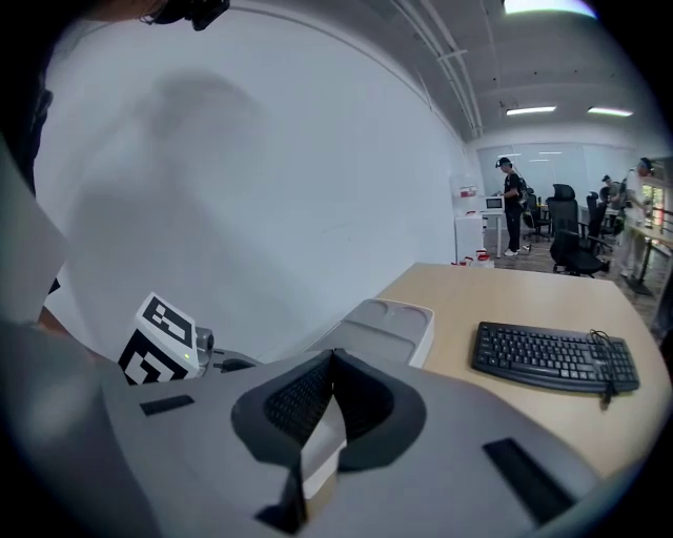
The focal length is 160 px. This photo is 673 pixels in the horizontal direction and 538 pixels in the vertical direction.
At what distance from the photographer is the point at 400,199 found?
68.9 centimetres

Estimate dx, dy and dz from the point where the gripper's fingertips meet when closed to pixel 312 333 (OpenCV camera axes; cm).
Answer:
(-6.2, 13.1, 34.1)

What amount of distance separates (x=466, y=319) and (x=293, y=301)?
470 millimetres

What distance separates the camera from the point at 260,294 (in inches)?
13.66

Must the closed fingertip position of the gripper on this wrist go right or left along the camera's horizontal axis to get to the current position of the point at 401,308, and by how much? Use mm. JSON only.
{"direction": "right", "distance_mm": 163}

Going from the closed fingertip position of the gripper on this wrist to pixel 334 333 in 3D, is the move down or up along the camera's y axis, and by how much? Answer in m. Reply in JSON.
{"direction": "down", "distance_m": 0.089}

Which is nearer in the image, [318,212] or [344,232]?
[318,212]

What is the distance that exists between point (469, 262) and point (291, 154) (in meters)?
1.532

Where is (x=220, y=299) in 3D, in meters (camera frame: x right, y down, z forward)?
(-0.246, 0.061, 0.291)

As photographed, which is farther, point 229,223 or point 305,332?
point 305,332

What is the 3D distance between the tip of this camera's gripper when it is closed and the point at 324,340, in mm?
249

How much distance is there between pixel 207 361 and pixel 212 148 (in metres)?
0.401

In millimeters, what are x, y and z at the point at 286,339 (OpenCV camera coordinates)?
(-133, 184, 397)

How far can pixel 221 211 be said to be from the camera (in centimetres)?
27.7

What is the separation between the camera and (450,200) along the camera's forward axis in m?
1.328

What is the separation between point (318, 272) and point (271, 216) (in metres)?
0.191

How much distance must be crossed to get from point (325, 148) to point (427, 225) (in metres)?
0.804

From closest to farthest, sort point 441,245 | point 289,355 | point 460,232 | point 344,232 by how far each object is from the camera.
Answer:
point 289,355
point 344,232
point 441,245
point 460,232

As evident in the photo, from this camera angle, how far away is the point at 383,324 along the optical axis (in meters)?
0.333

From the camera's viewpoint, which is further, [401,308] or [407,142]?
[407,142]

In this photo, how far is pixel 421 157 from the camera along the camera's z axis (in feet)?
2.804

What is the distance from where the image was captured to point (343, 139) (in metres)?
0.452

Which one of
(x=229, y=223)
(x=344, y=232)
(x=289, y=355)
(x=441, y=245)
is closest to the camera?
(x=229, y=223)

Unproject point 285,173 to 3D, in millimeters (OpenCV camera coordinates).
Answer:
(-128, -246, 354)

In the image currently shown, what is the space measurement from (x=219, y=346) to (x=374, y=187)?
27.66 inches

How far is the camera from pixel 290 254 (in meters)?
0.387

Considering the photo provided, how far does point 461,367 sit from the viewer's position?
0.808ft
